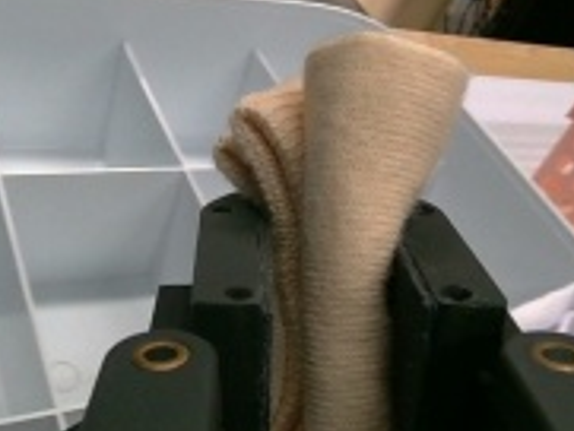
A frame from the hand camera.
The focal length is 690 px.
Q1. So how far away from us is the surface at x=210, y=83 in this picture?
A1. 30.8 centimeters

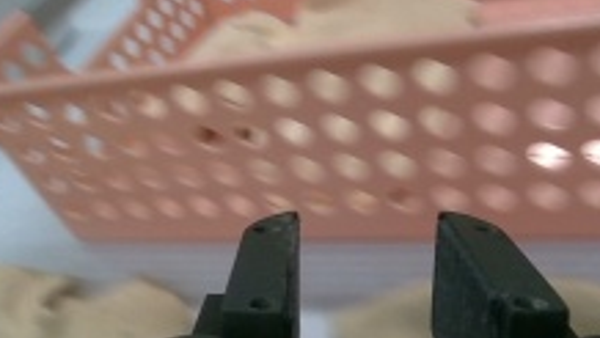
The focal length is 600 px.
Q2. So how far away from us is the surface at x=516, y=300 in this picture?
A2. 7.4 centimeters

